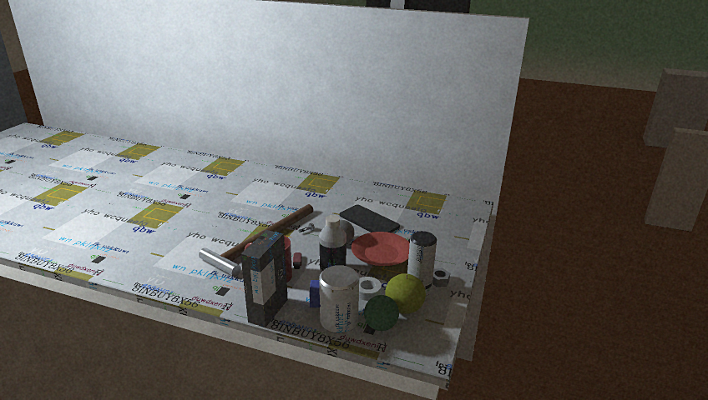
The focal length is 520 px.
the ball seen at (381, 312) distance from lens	1.0 meters
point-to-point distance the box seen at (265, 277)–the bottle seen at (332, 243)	0.2 meters
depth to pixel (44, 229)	1.3 meters
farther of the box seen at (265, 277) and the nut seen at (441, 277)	The nut
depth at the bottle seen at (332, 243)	1.1 meters
